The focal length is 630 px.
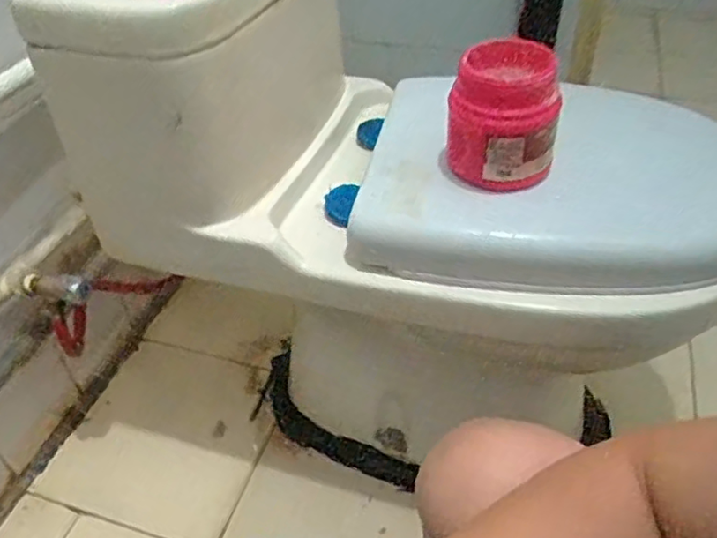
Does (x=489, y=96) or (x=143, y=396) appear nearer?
(x=489, y=96)

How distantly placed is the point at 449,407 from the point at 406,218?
1.101 feet

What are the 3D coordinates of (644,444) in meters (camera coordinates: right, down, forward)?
(0.163, 0.100, 0.358)

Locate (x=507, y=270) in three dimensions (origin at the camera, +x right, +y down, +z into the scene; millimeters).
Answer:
(135, 1, 570)

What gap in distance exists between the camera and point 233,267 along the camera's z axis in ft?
2.123

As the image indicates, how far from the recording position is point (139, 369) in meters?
1.052

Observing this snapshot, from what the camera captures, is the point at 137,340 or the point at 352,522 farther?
the point at 137,340

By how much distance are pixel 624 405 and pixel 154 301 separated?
79.4cm

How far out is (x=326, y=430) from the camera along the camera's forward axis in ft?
3.039

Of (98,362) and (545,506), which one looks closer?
(545,506)

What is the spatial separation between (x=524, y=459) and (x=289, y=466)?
0.556 meters

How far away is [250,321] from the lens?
1.078 m

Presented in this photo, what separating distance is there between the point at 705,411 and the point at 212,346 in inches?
33.64

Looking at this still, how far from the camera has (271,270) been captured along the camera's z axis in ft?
2.074

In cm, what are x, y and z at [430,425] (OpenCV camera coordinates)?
(9.7, 21.1, 84.8)

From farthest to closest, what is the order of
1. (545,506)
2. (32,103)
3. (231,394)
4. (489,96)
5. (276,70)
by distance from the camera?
1. (231,394)
2. (276,70)
3. (32,103)
4. (489,96)
5. (545,506)

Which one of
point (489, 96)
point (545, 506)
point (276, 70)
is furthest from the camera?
point (276, 70)

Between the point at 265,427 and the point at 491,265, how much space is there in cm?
52.6

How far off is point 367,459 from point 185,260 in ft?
1.373

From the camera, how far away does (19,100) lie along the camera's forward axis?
0.586 meters

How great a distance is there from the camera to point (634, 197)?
0.711 meters

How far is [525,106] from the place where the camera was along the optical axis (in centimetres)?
53.7

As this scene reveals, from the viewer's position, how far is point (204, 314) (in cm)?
109.9
